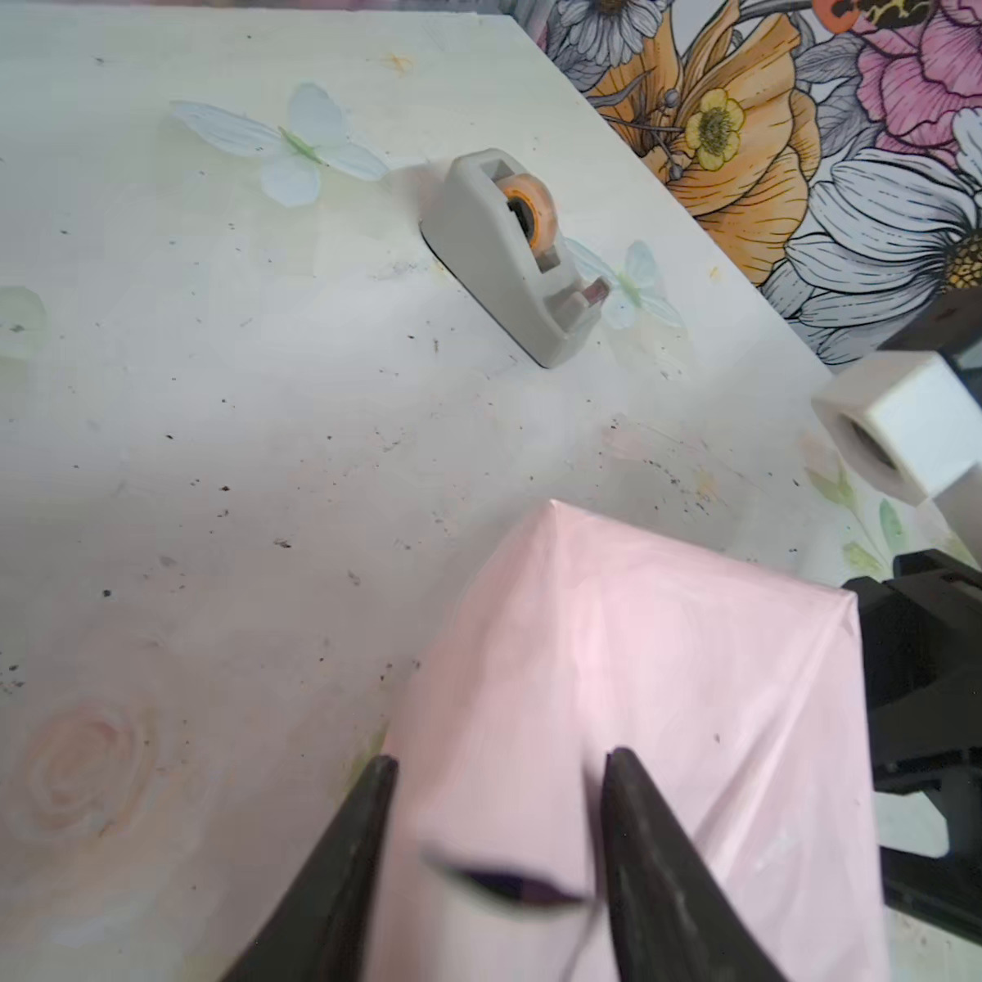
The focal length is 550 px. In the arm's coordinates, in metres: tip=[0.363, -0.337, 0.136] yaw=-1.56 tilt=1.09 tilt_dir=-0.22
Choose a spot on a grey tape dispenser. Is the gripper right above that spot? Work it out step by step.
Grey tape dispenser: at (520, 254)
Going straight down, the gripper lands at: (499, 792)
Error right in the picture: about 0.050 m
Error up in the picture: about 0.257 m
Picture right, in the arm's axes = (cos(yaw), sin(yaw)) = (cos(-1.56), sin(-1.56)) = (0.011, -1.000)
Picture up, in the arm's axes = (-sin(yaw), cos(yaw)) = (1.000, 0.011)
Move = error right * picture right + error up * picture up = 0.050 * (0.011, -1.000) + 0.257 * (1.000, 0.011) = (0.258, -0.047) m
Target = tip + move = (0.363, -0.337) + (0.258, -0.047) = (0.621, -0.384) m
Distance to move = sqrt(0.258^2 + (-0.047)^2) = 0.262 m
Lined up (within 0.02 m)? 0.262 >= 0.02, so no
